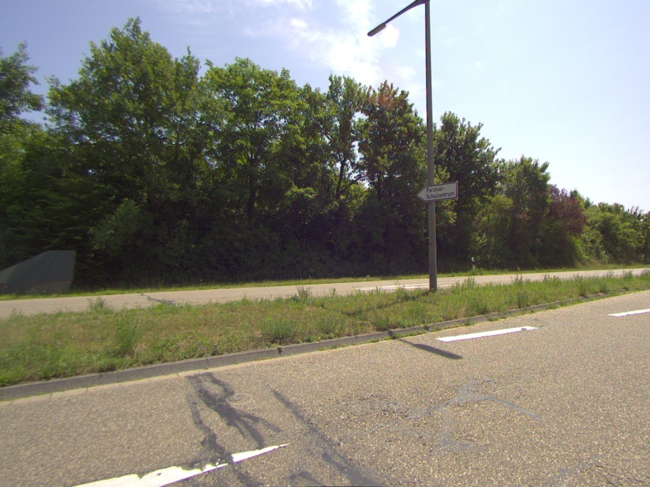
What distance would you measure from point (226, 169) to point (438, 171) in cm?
1589

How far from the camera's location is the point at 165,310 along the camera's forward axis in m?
8.19

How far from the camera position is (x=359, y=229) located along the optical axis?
27979 mm

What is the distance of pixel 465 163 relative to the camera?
32.8 m

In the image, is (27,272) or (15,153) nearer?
(27,272)

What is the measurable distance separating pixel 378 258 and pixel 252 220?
876cm

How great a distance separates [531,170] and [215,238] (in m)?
30.8

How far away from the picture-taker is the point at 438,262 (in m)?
31.0

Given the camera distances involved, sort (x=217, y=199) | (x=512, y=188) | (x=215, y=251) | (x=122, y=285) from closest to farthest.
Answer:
(x=122, y=285), (x=215, y=251), (x=217, y=199), (x=512, y=188)

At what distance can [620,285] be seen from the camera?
14099mm

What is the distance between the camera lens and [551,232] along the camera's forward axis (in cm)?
3896

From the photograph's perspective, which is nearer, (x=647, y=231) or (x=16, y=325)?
(x=16, y=325)

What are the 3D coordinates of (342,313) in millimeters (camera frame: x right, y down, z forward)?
(309, 1191, 7085)

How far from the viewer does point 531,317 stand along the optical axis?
808 centimetres

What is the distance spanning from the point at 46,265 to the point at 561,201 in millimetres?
41379

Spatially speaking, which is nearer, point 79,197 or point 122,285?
point 122,285

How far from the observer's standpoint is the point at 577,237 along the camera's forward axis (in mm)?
44159

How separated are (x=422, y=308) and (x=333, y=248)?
66.1 ft

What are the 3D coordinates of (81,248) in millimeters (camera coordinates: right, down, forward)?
(-11440, 233, 19408)

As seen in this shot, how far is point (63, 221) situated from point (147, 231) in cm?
342

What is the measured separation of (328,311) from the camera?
7.98m

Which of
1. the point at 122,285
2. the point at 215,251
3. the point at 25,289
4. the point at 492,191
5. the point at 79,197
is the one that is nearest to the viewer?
the point at 25,289

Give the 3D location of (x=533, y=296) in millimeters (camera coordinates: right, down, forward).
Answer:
(5548, 1350, 10368)
